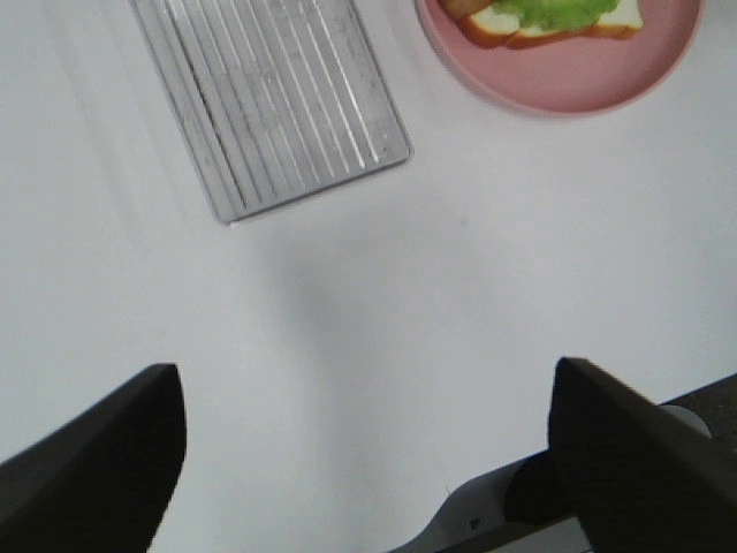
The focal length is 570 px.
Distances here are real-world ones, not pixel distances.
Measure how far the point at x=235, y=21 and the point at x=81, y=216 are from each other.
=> 0.173 m
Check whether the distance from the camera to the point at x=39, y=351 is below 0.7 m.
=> yep
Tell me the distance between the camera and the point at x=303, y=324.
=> 0.397 m
